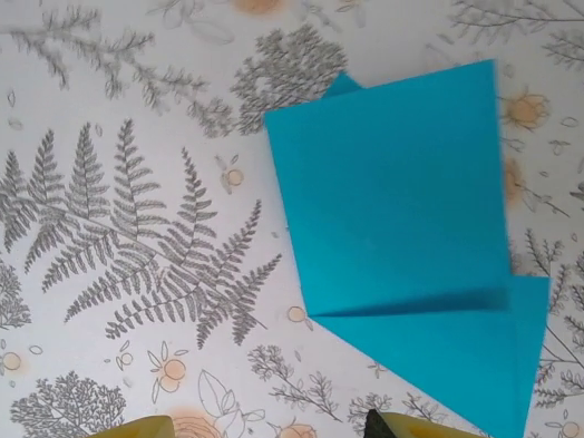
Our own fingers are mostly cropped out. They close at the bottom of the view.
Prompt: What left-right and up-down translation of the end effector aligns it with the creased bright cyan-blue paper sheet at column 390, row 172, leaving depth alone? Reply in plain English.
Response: Correction is 0.059 m right and 0.024 m up.

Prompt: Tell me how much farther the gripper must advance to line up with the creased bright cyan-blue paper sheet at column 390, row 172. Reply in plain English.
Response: The creased bright cyan-blue paper sheet at column 390, row 172 is 0.140 m ahead.

